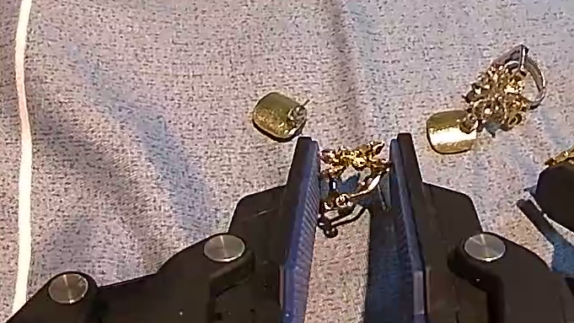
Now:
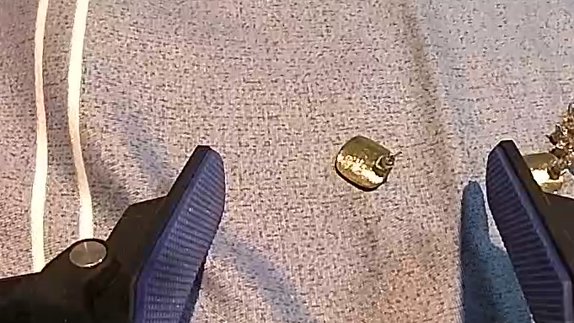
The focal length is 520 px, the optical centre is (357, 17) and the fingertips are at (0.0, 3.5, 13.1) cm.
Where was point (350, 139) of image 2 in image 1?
[266, 95]
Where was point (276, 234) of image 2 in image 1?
[196, 178]
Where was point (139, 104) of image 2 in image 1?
[76, 57]
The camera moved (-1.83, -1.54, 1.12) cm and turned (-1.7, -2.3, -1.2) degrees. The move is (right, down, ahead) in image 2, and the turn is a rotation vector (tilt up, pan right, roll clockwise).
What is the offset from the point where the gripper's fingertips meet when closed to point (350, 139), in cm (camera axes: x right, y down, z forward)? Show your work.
In image 1: (266, 95)
Lens distortion: small
Without the rotation = (266, 95) rotated by (1.7, 2.3, 1.2) degrees = (286, 77)
Disparity in x = 286 - 350 = -64 px
Pixels from centre = 286 - 357 = -71 px
Depth = (focal length × move right - pixels from centre × move ahead) / disparity = (520 × (-1.83) - (-71) × 1.12) / (-64) = (-951.6 - (-79.52)) / (-64) = -872.08 / (-64) = 13.6 cm
Right of the camera = (x - centre x) × depth / focal length = (350 - 357) × 13.6 / 520 = -0.2 cm
Down from the camera = (y - centre y) × depth / focal length = (139 - 17) × 13.6 / 520 = 3.2 cm
From the fingertips = (right, down, depth) - fingertips = (-0.2, 3.2, 13.6) - (0.0, 3.5, 13.1) = (-0.2, -0.3, 0.5) cm
If I closed now, would that point be between the fingertips? maybe
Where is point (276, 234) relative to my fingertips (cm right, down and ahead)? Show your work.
In image 1: (196, 178)
Lens distortion: large, but it mostly cancels out here
Without the rotation = (196, 178) rotated by (1.7, 2.3, 1.2) degrees = (217, 156)
Disparity in y = 156 - 234 = -78 px
Pixels from centre = 156 - 17 = 139 px
Depth = (focal length × move down - pixels from centre × move ahead) / disparity = (520 × (-1.54) - 139 × 1.12) / (-78) = (-800.8 - 155.68) / (-78) = -956.48 / (-78) = 12.3 cm
Right of the camera ≈ -2.0 cm
Down from the camera ≈ 5.5 cm
From the fingertips = (right, down, depth) - fingertips = (-2.0, 5.5, 12.3) - (0.0, 3.5, 13.1) = (-2.0, 2.0, -0.8) cm
If I closed now, would that point be between the fingertips? maybe
